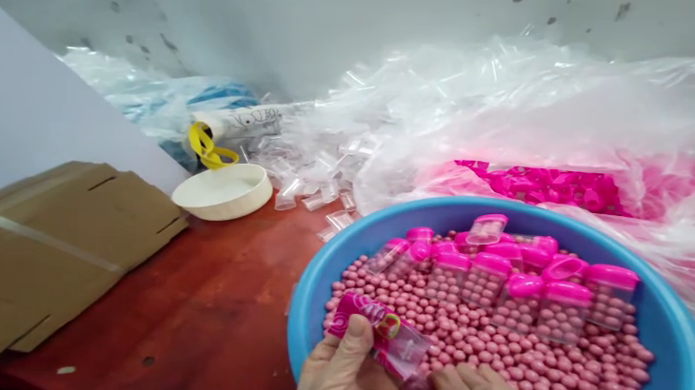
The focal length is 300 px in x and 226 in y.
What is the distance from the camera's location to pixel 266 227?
562 mm

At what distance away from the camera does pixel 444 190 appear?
395mm

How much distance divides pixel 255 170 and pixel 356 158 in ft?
0.710

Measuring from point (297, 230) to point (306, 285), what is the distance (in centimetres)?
24.4

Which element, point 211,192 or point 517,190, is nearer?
point 517,190

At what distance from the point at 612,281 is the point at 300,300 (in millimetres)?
293

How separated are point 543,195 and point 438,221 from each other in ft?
0.617

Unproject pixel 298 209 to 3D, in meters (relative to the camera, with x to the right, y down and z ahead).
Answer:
(-0.088, 0.037, 0.583)

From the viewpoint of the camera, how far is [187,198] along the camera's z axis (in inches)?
26.66

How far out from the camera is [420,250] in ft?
1.008

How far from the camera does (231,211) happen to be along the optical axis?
0.549 meters

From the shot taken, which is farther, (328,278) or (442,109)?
(442,109)

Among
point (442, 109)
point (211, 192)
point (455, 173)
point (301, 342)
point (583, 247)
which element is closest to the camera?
point (301, 342)

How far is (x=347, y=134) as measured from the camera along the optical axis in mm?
611

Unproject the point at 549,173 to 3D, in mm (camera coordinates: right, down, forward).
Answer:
(313, -46, 426)

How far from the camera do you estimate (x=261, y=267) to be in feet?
1.570

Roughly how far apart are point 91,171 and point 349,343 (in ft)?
1.548

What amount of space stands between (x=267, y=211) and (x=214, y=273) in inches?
6.59

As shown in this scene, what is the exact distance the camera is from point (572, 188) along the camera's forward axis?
0.413m

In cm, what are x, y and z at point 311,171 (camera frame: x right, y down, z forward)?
(-6.7, -6.2, 62.3)

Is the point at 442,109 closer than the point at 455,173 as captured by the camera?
No

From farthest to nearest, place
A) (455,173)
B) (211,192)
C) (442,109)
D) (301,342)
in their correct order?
(211,192) → (442,109) → (455,173) → (301,342)

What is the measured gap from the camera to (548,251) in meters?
0.291
